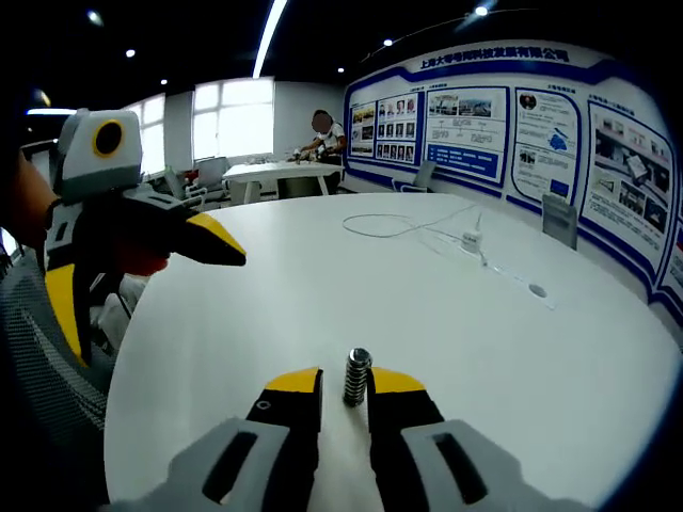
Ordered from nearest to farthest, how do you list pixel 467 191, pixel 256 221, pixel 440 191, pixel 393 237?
pixel 393 237
pixel 256 221
pixel 467 191
pixel 440 191

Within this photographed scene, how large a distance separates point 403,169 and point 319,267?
305.9cm

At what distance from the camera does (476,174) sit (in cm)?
192.6

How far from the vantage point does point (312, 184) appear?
8.766 ft

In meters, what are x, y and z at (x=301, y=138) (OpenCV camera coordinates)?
(-0.884, -2.525, 3.951)

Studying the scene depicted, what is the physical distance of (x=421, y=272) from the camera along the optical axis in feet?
1.06

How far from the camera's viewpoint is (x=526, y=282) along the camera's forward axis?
0.30 m

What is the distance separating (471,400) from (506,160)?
2.28 m

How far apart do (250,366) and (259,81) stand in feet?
16.10

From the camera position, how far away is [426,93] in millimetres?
2119

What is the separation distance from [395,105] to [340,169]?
1736 millimetres

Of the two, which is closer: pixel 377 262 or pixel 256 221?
pixel 377 262

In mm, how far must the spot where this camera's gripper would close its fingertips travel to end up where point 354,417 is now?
51

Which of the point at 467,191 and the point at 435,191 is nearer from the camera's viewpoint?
the point at 467,191

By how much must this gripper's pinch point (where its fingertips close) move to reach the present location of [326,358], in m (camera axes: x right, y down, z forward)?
(-0.021, 0.021, 0.059)

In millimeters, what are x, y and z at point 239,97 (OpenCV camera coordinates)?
(-2021, -3176, 3060)

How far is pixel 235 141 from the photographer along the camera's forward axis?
11.339 feet

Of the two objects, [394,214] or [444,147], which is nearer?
[394,214]

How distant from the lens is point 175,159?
10.088 feet

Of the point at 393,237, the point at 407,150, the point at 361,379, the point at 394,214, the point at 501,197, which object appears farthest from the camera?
the point at 407,150

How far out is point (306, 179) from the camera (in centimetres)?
263.1

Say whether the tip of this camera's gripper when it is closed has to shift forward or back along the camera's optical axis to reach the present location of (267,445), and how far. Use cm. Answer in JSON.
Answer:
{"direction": "back", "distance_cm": 8.1}

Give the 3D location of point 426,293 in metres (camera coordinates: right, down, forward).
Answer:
(0.104, 0.039, 0.275)

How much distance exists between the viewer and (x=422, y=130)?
2.42 meters

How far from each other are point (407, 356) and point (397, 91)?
3607mm

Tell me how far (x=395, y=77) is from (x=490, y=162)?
2.09 meters

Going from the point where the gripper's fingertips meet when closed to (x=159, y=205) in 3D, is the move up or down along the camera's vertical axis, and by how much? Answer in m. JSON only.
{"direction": "up", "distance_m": 0.103}
